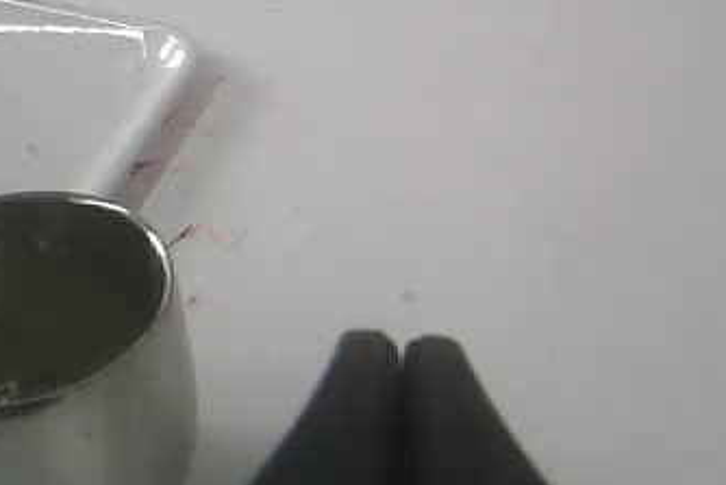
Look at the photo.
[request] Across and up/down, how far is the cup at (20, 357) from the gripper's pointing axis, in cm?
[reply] left 10.0 cm, down 9.0 cm
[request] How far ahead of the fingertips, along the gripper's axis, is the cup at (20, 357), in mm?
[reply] 149 mm
